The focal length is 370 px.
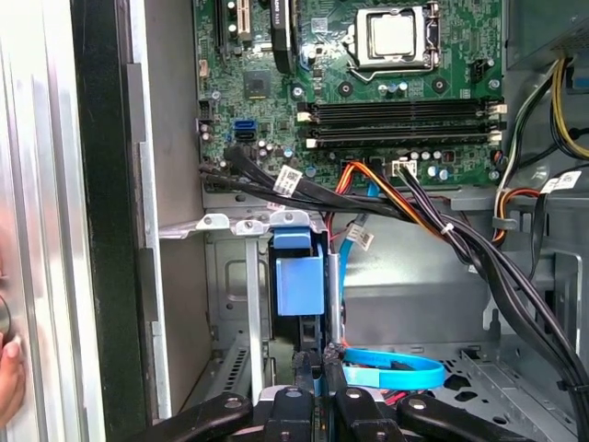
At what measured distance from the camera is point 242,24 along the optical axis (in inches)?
11.01

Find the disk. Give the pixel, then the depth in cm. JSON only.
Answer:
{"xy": [299, 277], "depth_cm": 16.4}

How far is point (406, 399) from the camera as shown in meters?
0.11

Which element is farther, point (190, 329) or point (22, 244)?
point (22, 244)

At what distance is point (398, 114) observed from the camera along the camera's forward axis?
0.940 ft

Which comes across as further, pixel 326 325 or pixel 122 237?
pixel 326 325

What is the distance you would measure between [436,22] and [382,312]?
24.4 cm

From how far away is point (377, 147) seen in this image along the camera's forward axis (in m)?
0.29

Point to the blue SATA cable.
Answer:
[391, 369]

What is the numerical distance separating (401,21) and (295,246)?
226 mm

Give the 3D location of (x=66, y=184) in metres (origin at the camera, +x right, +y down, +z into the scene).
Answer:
(-0.206, -0.037, 0.326)

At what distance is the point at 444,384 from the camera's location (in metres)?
0.28

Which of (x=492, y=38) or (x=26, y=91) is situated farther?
(x=26, y=91)

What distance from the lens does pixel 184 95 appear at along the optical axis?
26.8 cm

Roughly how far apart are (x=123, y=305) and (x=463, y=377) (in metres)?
0.26

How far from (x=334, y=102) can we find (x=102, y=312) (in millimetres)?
227

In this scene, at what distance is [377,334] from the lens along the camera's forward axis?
1.069 ft

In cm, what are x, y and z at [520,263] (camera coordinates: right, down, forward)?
(15.7, 2.7, 25.0)

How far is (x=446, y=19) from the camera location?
28.7 cm
